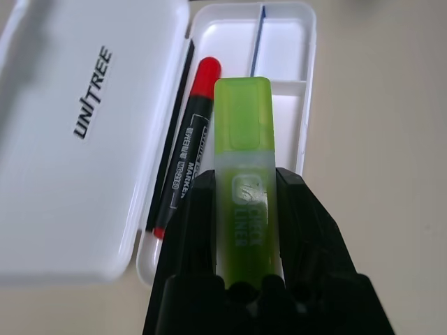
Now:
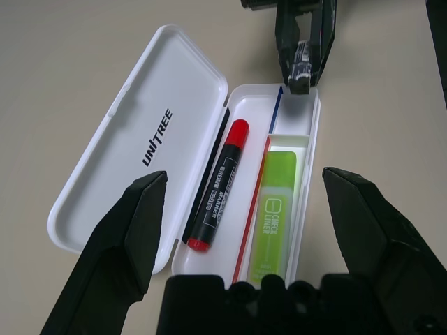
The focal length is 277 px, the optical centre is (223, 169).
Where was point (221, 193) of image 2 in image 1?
[191, 165]
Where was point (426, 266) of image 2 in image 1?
on the gripper
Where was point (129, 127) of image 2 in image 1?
[41, 82]
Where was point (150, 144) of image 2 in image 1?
[82, 106]
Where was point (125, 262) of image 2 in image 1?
on the gripper
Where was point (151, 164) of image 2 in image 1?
[89, 135]
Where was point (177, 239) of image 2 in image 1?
[139, 230]
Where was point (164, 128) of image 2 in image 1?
[101, 78]
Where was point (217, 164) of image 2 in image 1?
[182, 125]
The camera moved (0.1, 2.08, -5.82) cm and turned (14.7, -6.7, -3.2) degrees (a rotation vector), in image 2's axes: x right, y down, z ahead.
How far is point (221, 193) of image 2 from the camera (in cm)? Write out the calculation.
In image 1: (191, 165)
Lens distortion: small
Without the rotation = (191, 165) rotated by (-14.7, 6.7, 3.2) degrees = (221, 236)
Shift in y = 236 − 193 = 43 px
Pixels from centre = 236 − 169 = 67 px
Depth = (focal length × move down − pixels from centre × move ahead) / shift = (277 × 2.08 − 67 × (-5.82)) / 43 = (576.16 − (-389.94)) / 43 = 966.1 / 43 = 22.5 cm
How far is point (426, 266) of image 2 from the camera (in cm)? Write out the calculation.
In image 1: it moves with the camera, so can't triangulate
Estimated depth ≈ 6.8 cm
